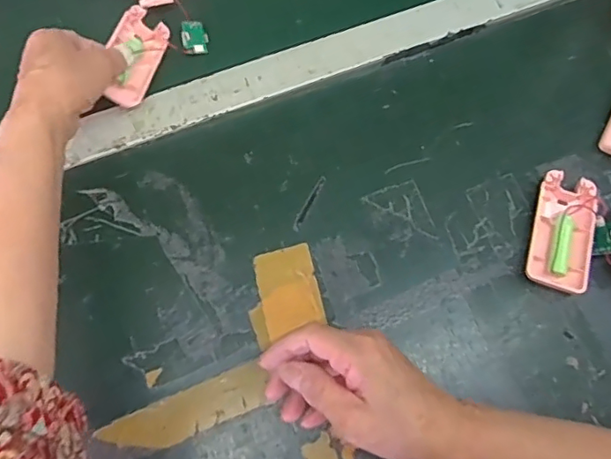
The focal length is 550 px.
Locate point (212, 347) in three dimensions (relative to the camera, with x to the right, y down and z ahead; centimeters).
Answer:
(-6.8, 8.3, 42.5)

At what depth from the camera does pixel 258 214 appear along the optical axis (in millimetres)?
453

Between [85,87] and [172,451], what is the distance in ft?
0.842

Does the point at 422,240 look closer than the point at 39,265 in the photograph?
No

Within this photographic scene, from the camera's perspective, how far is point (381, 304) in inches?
17.07

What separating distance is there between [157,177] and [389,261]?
202 millimetres

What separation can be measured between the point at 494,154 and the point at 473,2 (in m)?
0.154

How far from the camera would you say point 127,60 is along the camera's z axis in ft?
1.450

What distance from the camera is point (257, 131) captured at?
47.0cm

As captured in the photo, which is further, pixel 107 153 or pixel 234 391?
pixel 107 153

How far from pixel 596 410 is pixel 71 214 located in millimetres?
421

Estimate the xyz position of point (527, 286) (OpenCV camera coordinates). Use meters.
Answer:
(0.173, 0.042, 0.436)

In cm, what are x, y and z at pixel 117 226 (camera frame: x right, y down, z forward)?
(-15.0, -0.5, 44.9)

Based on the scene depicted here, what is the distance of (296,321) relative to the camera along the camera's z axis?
1.409 feet

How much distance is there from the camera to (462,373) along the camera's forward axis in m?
0.421

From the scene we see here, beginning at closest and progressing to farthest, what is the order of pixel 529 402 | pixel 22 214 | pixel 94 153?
pixel 22 214, pixel 529 402, pixel 94 153

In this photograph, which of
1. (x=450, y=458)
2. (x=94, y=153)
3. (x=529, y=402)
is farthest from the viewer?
(x=94, y=153)

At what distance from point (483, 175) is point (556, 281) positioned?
0.101 metres

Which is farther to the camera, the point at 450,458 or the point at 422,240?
the point at 422,240

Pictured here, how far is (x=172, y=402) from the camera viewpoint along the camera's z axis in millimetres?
415

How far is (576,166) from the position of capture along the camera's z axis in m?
0.464

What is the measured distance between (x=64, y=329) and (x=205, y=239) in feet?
0.391

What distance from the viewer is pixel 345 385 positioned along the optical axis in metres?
0.374
